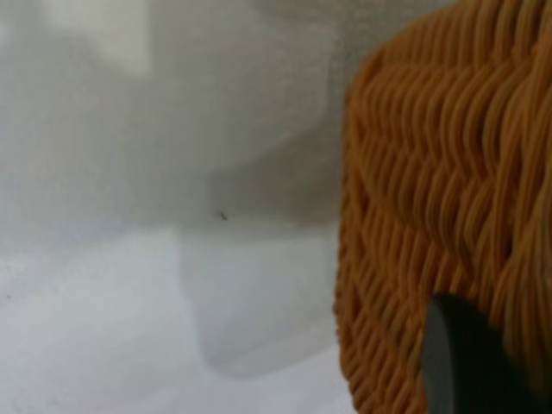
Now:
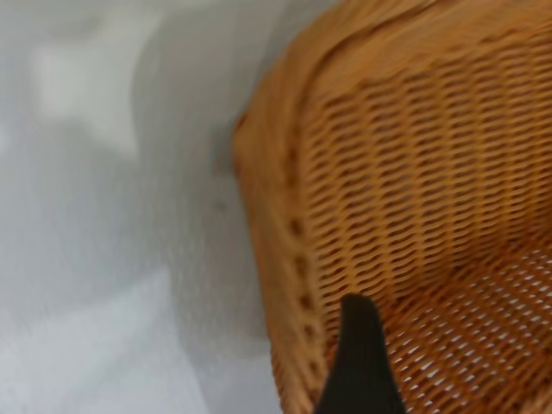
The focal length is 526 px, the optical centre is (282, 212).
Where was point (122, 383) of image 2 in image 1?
[56, 374]
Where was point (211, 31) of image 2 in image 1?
[275, 45]
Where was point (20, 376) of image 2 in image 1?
out of view
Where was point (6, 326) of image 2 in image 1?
out of view
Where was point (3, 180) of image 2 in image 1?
[15, 119]
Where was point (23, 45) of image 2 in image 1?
out of view
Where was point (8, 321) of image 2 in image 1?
out of view
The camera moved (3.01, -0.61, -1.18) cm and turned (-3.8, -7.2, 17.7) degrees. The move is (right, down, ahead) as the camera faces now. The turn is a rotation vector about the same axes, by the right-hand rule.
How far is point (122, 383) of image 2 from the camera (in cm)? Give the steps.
Same point in image 1: (56, 374)
Lens distortion: small
With the camera's turn undone = (56, 374) rotated by (3.8, 7.2, -17.7) degrees = (184, 379)
Parallax in x = 184 - 122 = 62 px
Pixels from centre = 184 - 282 = -98 px
Depth = (focal length * move right - pixels from centre * move ahead) / parallax = (526 * 3.01 - (-98) * (-1.18)) / 62 = (1583.26 - 115.64) / 62 = 1467.62 / 62 = 23.7 cm
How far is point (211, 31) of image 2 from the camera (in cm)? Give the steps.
Same point in image 1: (275, 45)
Lens distortion: small
With the camera's turn undone = (275, 45) rotated by (3.8, 7.2, -17.7) degrees = (284, 6)
Parallax in x = 284 - 211 = 73 px
Pixels from centre = 284 - 282 = 2 px
Depth = (focal length * move right - pixels from centre * move ahead) / parallax = (526 * 3.01 - 2 * (-1.18)) / 73 = (1583.26 - (-2.36)) / 73 = 1585.62 / 73 = 21.7 cm
